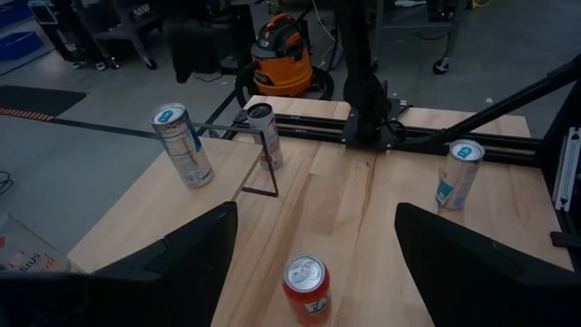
> How far does the camera sit from point 35,101?
Options: 3.3 m | 1.9 m | 1.1 m
3.3 m
> Which object, point 383,108 or point 141,162, has more distance to the camera?
Options: point 383,108 | point 141,162
point 141,162
> What's the depth to point 338,178?
Options: 0.7 m | 3.0 m | 0.3 m | 1.4 m
0.7 m
> Find the distance between point 153,63 and the camera.
Options: 2.0 m | 1.2 m | 3.4 m | 5.8 m
3.4 m
